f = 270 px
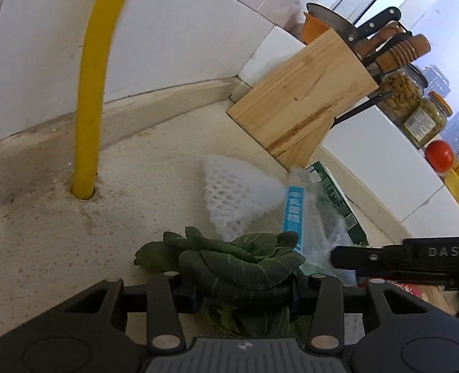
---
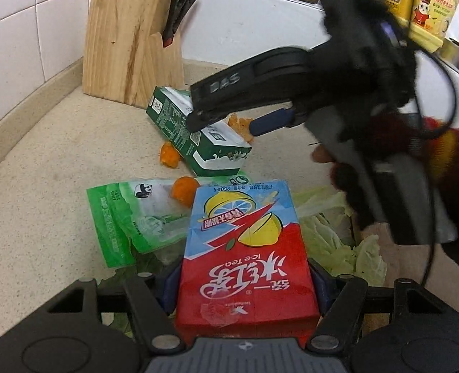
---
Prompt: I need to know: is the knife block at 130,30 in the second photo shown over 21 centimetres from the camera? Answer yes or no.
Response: yes

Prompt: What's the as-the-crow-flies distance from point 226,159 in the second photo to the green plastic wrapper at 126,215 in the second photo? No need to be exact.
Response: Estimated: 11 centimetres.

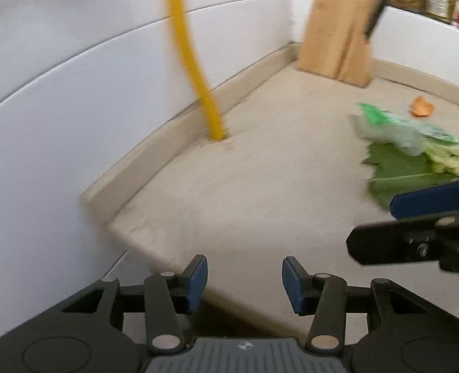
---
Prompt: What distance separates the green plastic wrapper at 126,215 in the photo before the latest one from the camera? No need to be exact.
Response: About 19 centimetres from the camera.

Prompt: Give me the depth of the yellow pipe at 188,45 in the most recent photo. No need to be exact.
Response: Around 29 centimetres.

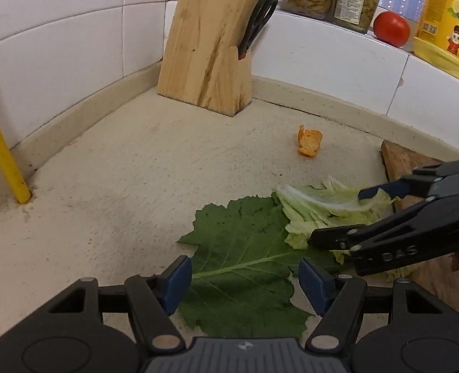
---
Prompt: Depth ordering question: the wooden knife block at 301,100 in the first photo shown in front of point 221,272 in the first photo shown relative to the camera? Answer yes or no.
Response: no

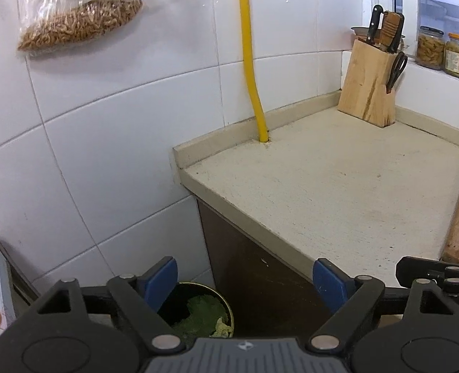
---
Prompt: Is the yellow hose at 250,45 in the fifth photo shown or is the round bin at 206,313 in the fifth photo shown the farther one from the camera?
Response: My answer is the round bin.

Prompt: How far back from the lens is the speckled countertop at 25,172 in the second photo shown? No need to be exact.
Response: Around 25 centimetres.

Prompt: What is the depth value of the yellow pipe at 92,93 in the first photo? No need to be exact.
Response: Depth: 15 centimetres.

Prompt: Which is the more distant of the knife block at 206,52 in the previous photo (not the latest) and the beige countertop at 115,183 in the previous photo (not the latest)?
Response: Probably the knife block.

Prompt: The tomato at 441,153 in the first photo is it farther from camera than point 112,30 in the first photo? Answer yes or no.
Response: yes

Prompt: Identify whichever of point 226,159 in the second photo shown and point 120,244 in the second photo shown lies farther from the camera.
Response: Point 226,159 in the second photo shown is the farther one.

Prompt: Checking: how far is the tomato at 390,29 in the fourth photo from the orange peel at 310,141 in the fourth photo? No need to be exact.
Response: Somewhere around 27 centimetres.

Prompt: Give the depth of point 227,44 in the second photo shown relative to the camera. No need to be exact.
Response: It's roughly 38 centimetres from the lens.

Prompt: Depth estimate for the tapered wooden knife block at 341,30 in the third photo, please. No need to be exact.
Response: About 41 centimetres from the camera.

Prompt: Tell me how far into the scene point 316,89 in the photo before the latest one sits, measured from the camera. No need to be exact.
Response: The depth is 45 centimetres.

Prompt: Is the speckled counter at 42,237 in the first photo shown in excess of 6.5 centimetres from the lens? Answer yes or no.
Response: yes

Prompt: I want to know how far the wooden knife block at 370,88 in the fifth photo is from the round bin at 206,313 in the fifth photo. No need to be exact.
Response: They're about 67 centimetres apart.

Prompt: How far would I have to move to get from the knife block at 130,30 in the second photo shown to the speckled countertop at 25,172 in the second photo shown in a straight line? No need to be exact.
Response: They're about 21 centimetres apart.

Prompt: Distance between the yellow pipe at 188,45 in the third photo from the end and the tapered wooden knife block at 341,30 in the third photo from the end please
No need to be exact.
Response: Just about 31 centimetres.

